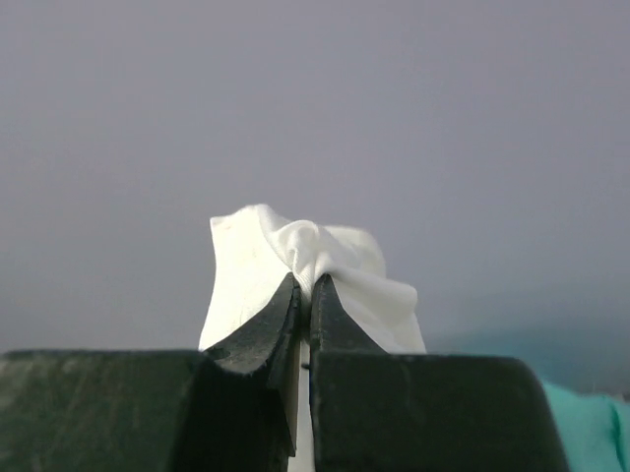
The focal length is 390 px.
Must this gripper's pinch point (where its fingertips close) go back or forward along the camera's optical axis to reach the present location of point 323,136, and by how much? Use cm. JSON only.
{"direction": "forward", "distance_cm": 23.0}

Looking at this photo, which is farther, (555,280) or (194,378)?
(555,280)

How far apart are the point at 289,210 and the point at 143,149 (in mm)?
169

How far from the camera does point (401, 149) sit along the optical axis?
1.242 ft

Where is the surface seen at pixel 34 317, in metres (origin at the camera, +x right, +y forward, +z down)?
(-0.483, 0.642, 0.140)

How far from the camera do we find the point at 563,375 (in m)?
0.586

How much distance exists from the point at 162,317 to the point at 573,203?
0.570 m

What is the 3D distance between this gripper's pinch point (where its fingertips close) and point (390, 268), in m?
0.345

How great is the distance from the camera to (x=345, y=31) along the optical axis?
0.317m

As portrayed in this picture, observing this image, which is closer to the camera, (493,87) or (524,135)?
(493,87)

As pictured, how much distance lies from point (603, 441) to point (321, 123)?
454mm

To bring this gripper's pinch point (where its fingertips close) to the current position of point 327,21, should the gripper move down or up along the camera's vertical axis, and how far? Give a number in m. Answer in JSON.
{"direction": "up", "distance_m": 0.192}

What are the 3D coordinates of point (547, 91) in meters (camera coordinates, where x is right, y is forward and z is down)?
(0.194, 0.330, -0.123)

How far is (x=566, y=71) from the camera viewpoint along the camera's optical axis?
31.9cm

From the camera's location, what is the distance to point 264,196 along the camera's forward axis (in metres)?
0.431

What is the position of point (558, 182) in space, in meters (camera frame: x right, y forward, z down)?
(0.235, 0.383, -0.052)

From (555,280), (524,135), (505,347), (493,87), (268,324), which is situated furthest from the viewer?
(505,347)

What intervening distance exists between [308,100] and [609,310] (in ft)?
1.502

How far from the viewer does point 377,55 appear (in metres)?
0.326

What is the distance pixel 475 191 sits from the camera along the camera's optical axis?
0.399m

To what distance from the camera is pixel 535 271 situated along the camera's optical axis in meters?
0.460

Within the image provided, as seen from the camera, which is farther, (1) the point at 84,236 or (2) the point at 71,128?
(1) the point at 84,236

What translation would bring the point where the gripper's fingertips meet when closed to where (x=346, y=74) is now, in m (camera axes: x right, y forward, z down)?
(0.026, 0.190, -0.159)

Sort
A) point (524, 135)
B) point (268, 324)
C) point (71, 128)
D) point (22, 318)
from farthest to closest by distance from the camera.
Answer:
point (22, 318)
point (71, 128)
point (524, 135)
point (268, 324)

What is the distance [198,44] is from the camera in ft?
1.102

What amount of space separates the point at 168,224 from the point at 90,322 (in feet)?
0.972

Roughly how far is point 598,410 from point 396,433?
540 mm
